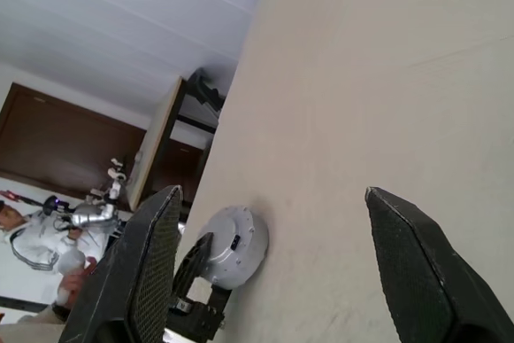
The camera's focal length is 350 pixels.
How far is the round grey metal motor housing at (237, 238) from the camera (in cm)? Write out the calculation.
Physical size ≈ 8.1 cm
Endpoints: (205, 279), (255, 216)
Size in the image = √((255 − 205)² + (279 − 216)²) = 80 px
Distance = focal length × physical size / size in the image = 350 × 8.1 / 80 = 35.4 cm
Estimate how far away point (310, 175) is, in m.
0.34
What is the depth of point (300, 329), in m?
0.27
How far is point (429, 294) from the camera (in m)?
0.07
